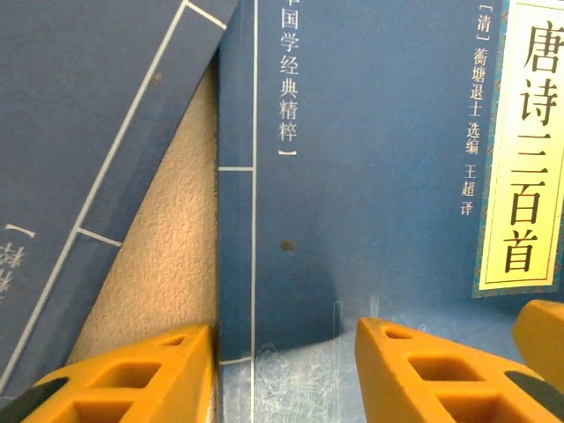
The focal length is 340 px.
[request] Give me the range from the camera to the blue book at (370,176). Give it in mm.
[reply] ~92 mm
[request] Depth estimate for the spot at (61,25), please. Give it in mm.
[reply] ~61 mm
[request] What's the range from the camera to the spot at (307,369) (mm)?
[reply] ~95 mm
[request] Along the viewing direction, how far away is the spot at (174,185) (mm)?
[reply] ~85 mm
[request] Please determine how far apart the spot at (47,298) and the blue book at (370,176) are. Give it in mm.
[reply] ~80 mm
